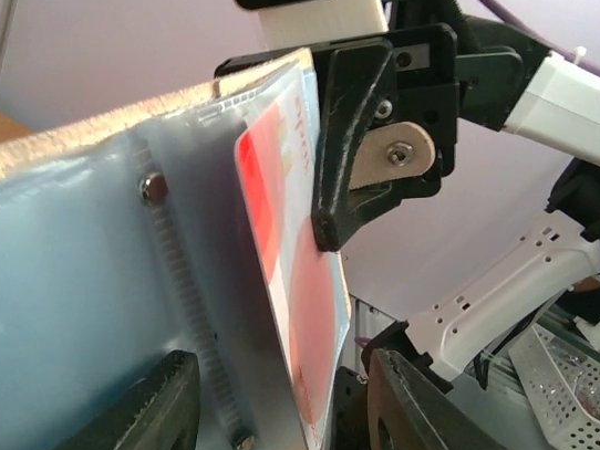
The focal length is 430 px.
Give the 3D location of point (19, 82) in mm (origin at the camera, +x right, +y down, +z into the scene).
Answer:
(-486, -247, 720)

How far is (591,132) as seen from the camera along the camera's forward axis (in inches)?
12.46

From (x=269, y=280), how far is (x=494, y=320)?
0.40m

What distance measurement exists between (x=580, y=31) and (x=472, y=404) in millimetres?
569

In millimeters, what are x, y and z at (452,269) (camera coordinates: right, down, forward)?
(265, 77, 769)

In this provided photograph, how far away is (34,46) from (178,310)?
804 millimetres

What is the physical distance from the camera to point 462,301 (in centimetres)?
44.0

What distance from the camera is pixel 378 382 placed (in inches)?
3.64

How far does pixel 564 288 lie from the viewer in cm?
41.3

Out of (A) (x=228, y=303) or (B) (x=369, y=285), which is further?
(B) (x=369, y=285)

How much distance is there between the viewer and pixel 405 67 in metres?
0.18

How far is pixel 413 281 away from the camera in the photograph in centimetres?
78.9

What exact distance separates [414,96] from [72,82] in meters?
0.71

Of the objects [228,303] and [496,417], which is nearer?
[228,303]

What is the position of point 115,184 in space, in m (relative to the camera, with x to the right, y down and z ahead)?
(-0.031, -0.007, 0.071)

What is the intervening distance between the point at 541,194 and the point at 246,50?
1.690ft

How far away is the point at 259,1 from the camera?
16.3 centimetres

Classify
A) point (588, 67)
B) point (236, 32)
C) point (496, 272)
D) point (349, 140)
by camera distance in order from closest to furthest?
point (349, 140), point (588, 67), point (496, 272), point (236, 32)

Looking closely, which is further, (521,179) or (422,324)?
(521,179)

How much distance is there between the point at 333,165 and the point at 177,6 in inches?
25.39

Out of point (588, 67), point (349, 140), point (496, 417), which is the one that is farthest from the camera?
point (496, 417)

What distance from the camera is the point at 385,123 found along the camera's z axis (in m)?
0.16

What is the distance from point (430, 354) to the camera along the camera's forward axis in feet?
1.42
